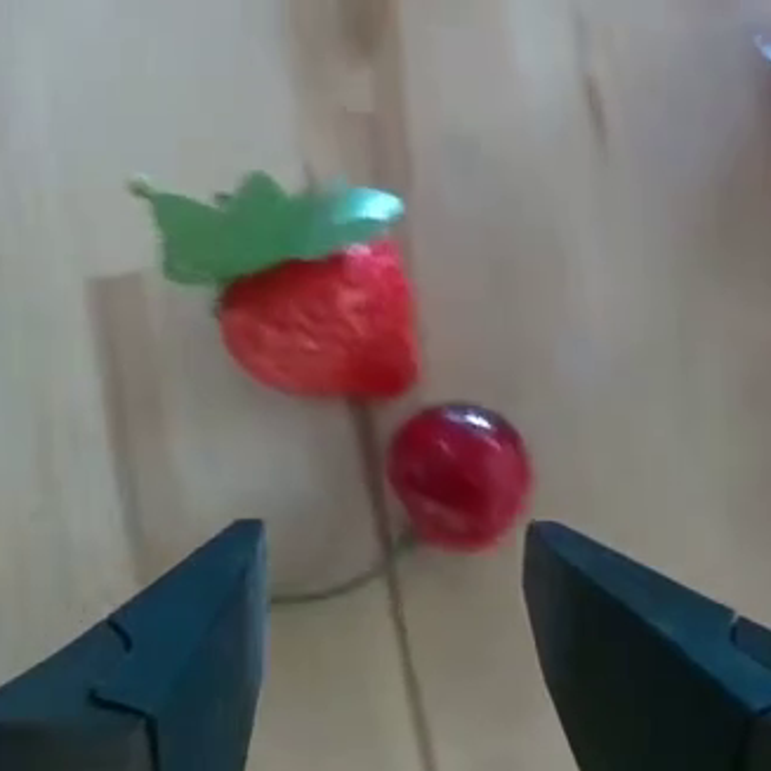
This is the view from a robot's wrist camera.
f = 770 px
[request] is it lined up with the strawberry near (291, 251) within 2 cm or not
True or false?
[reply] False.
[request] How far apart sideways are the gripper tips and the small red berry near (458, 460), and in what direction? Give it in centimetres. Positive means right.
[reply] +0.8
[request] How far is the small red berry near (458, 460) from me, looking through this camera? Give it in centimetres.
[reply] 12.4
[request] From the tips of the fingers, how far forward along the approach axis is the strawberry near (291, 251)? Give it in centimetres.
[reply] 2.1
